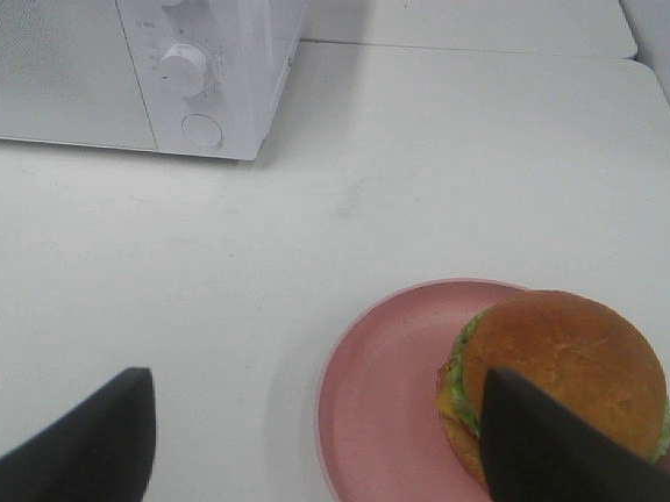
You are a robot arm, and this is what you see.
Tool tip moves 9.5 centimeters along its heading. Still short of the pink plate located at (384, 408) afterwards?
yes
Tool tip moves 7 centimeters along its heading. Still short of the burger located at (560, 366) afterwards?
yes
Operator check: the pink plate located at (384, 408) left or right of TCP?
right
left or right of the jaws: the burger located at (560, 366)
right
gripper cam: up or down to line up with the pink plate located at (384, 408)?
down
